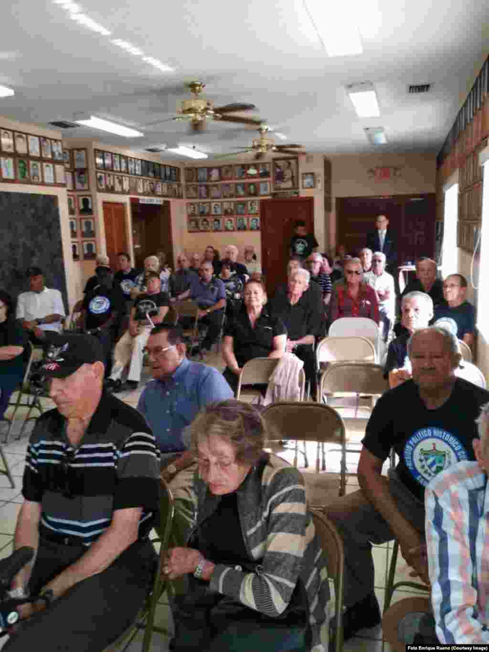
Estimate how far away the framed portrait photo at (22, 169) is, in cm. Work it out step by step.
Endpoints: (22, 158), (23, 183)
Real size ≈ 30.4 cm
Size in pixels = √((23 − 22)² + (183 − 158)²) = 25 px
Focal length ≈ 540 px
Distance from the camera = focal length × real size / size in pixels = 540 × 30.4 / 25 = 656.6 cm
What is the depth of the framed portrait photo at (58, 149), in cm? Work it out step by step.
Endpoints: (56, 140), (59, 161)
Real size ≈ 28.8 cm
Size in pixels = √((59 − 56)² + (161 − 140)²) = 21 px
Distance from the camera = focal length × real size / size in pixels = 540 × 28.8 / 21 = 740.6 cm
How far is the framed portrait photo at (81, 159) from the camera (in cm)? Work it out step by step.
Endpoints: (79, 148), (81, 169)
Real size ≈ 32.2 cm
Size in pixels = √((81 − 79)² + (169 − 148)²) = 21 px
Distance from the camera = focal length × real size / size in pixels = 540 × 32.2 / 21 = 828.0 cm
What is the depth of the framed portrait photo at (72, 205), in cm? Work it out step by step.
Endpoints: (72, 194), (73, 215)
Real size ≈ 32.8 cm
Size in pixels = √((73 − 72)² + (215 − 194)²) = 21 px
Distance from the camera = focal length × real size / size in pixels = 540 × 32.8 / 21 = 843.4 cm
